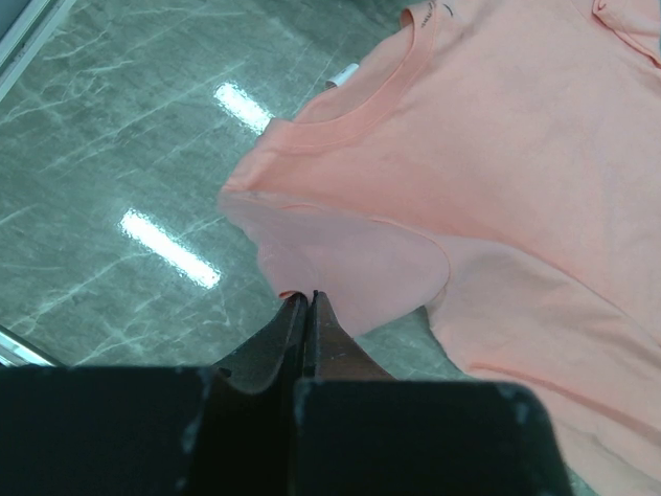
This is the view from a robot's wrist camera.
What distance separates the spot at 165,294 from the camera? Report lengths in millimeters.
about 368 mm
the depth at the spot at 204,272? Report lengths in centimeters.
about 37.1 cm
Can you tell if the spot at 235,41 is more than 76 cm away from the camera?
no
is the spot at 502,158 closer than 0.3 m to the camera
no
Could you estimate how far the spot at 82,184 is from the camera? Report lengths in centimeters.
about 34.7 cm
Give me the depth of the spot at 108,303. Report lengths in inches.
about 14.3 in
